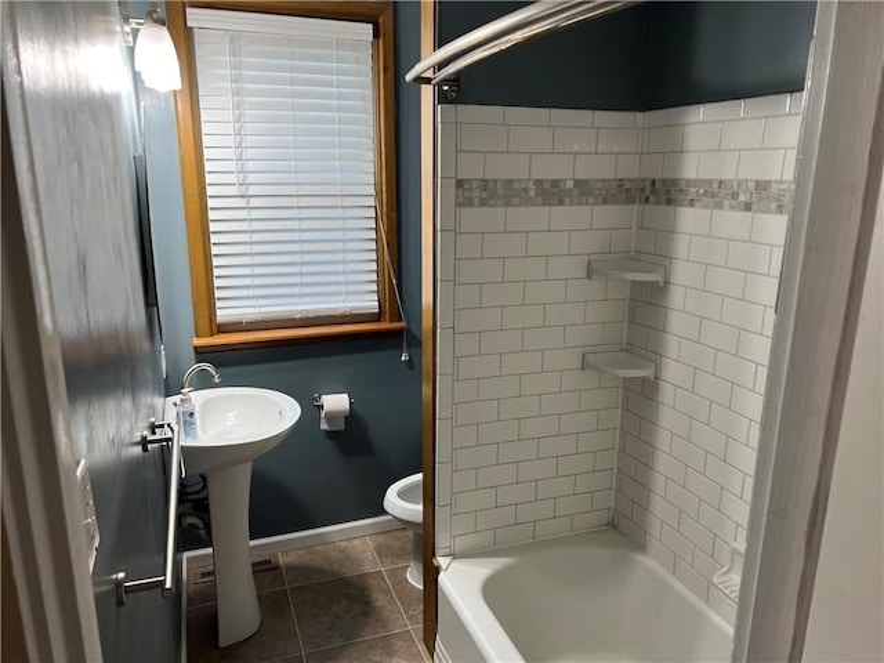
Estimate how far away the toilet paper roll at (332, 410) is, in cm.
281.6
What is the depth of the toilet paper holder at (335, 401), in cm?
284.0
